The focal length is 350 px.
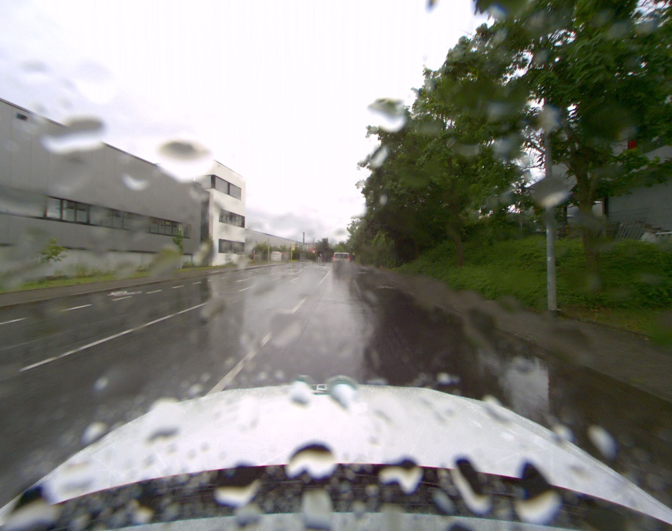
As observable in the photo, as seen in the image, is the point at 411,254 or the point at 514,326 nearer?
the point at 514,326

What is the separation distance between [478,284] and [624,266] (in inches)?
181

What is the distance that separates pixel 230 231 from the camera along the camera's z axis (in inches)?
1751

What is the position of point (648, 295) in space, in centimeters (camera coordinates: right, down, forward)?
(722, 67, 839)

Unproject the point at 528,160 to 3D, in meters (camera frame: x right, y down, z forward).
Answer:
(5.54, -3.01, 10.13)

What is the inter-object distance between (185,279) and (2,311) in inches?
420

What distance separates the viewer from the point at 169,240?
101 ft

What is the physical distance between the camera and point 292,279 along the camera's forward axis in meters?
21.5

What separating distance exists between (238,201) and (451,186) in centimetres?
3487

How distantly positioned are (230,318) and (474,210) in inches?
309

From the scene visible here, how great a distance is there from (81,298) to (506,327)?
42.1 feet

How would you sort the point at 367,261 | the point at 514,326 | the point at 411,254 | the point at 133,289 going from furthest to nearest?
1. the point at 367,261
2. the point at 411,254
3. the point at 133,289
4. the point at 514,326

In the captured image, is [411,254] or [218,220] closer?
[411,254]

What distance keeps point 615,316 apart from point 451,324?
11.1ft

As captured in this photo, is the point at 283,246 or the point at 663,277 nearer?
the point at 663,277

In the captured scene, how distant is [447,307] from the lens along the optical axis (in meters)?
10.8

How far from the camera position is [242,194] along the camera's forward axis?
47.9m

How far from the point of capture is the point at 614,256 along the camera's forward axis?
1002cm

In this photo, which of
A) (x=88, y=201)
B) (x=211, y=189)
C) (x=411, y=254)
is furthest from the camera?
(x=211, y=189)

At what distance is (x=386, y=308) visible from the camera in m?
10.3

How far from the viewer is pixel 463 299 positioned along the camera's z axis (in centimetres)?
1190

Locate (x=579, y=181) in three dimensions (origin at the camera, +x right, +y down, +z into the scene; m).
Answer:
(6.08, -2.10, 8.89)

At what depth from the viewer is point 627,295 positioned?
8477 mm
